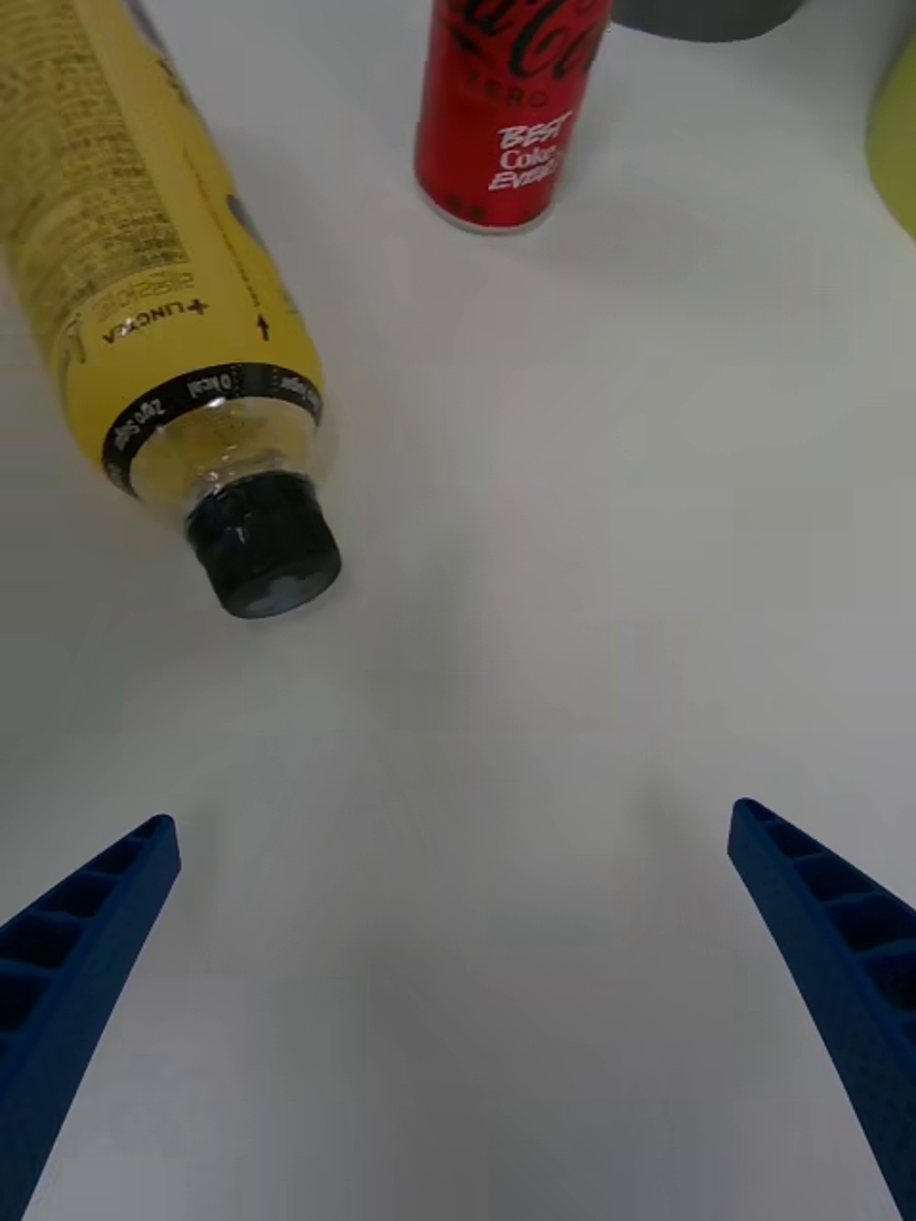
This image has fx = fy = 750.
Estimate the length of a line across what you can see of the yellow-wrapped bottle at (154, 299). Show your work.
Real span ≈ 5.7 cm
Opposite edges: (44, 354), (262, 247)
Span in pixels = √((262 − 44)² + (354 − 247)²) = 243 px
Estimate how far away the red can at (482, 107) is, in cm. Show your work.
Real span ≈ 4.8 cm
Opposite edges: (423, 100), (575, 119)
Span in pixels = √((575 − 423)² + (119 − 100)²) = 153 px
Depth = focal length × real span / span in pixels = 750 × 4.8 / 153 = 23.5 cm
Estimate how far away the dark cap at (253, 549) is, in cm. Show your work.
Real span ≈ 2.9 cm
Opposite edges: (207, 570), (324, 518)
Span in pixels = √((324 − 207)² + (570 − 518)²) = 128 px
Depth = focal length × real span / span in pixels = 750 × 2.9 / 128 = 17.0 cm
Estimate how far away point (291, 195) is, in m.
0.26
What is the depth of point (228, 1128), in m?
0.16
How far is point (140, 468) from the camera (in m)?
0.17
